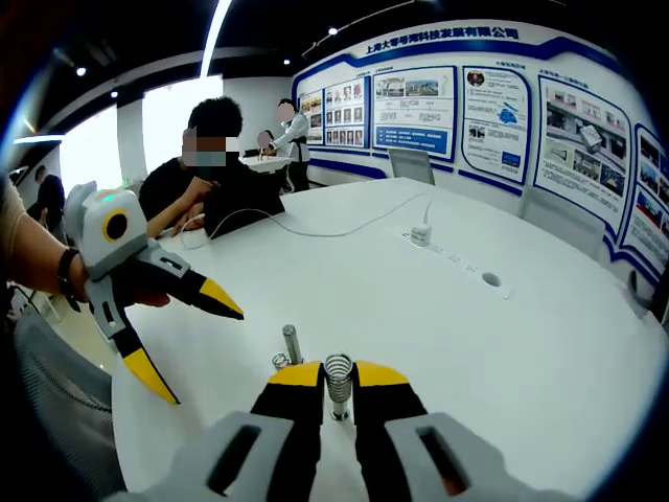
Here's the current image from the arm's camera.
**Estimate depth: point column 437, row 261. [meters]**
0.379 m

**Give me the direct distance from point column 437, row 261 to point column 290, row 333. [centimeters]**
30.7 cm

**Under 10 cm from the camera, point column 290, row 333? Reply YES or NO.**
NO

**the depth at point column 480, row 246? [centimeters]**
43.5 cm

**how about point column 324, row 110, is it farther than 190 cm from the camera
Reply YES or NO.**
YES

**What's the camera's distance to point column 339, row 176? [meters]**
3.497 m

